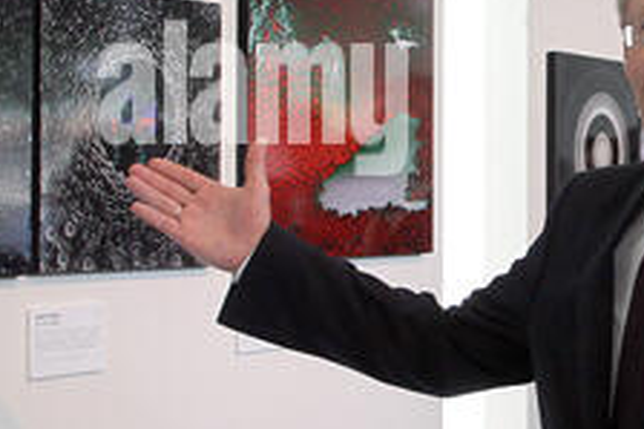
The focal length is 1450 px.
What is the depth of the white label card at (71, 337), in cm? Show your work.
Endpoints: (26, 342), (106, 342)
True span ≈ 18.4 cm
Apparent span = 106 - 26 = 80 px
Distance from the camera = focal length * true span / apparent span = 1450 * 18.4 / 80 = 333.5 cm
